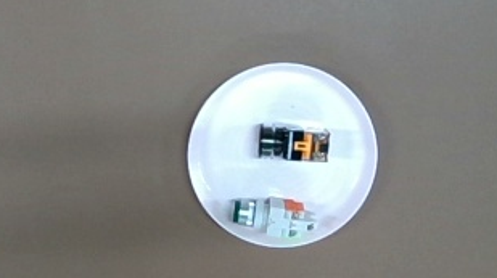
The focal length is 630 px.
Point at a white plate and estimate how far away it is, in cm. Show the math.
Location: (279, 94)
Opposite edges: (188, 155), (377, 155)
Span in pixels = 377 − 188 = 189 px
Actual span ≈ 18.5 cm
Depth = focal length × actual span ÷ span in pixels = 630 × 18.5 ÷ 189 = 61.7 cm
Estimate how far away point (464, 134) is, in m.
0.61
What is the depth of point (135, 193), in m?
0.65
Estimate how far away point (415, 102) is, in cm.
60.8
